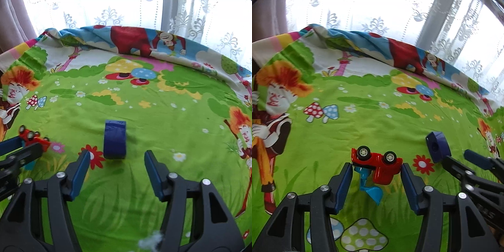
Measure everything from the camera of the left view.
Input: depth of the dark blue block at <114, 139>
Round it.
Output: About 15 centimetres.
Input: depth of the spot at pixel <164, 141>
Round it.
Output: About 17 centimetres.
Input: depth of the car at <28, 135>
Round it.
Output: About 11 centimetres.
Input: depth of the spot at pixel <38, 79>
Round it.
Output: About 25 centimetres.
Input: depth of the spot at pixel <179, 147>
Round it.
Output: About 16 centimetres.
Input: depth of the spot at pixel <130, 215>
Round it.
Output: About 12 centimetres.
